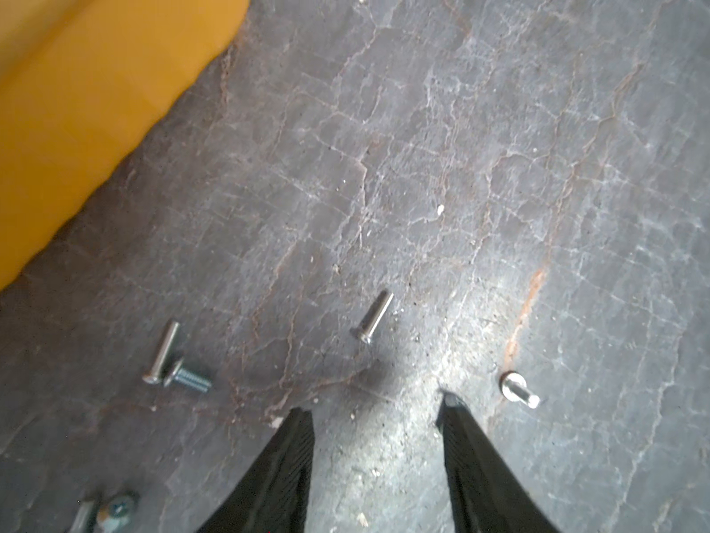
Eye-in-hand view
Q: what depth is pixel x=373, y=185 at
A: 12.8 cm
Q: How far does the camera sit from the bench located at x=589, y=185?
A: 13.5 cm
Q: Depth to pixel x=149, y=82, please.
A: 10.0 cm
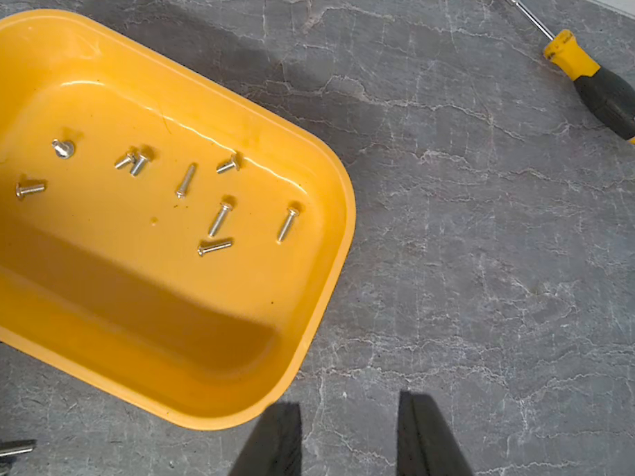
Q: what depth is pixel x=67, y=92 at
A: 33.7 cm
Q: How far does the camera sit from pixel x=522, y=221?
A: 36.8 cm
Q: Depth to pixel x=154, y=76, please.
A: 30.3 cm
